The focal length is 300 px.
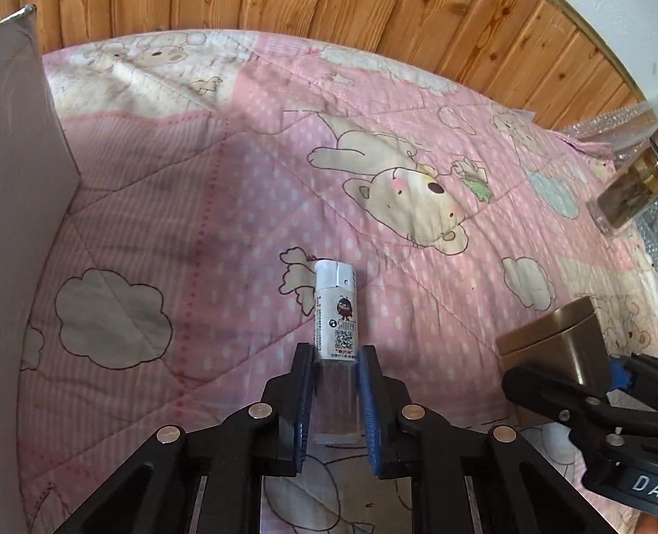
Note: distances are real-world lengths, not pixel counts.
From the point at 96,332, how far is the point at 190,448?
0.261ft

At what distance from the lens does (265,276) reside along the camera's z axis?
0.453ft

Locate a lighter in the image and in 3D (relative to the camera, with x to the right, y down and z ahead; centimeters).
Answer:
[336, 313], at (0.3, 2.0, 12.7)

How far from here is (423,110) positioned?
0.876ft

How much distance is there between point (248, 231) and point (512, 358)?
0.486 ft

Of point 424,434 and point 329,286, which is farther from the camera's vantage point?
point 329,286

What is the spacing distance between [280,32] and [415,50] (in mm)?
180

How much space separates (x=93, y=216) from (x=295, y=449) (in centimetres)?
15.5

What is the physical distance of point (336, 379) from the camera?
0.386ft

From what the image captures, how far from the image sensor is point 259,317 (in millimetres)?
128

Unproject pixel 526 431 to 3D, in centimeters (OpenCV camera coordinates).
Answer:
(11.5, 9.4, 12.8)

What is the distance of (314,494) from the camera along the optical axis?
0.096 m

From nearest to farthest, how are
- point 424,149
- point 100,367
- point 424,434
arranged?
point 424,434
point 100,367
point 424,149

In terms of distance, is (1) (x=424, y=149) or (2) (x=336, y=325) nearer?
(2) (x=336, y=325)

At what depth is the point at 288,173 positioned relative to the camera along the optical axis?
17.2 cm

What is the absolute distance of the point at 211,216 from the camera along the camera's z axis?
0.146m

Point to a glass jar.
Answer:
(641, 180)

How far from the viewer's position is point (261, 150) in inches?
6.97

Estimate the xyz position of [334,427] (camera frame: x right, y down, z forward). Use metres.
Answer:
(0.002, 0.065, 0.110)
